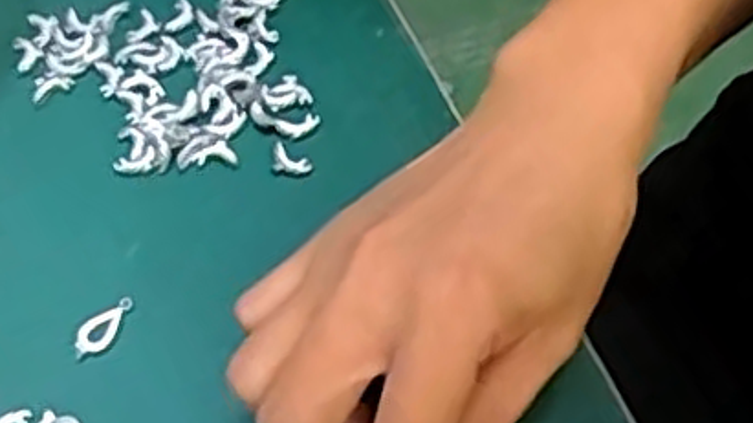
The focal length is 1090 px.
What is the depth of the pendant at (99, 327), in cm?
30.7
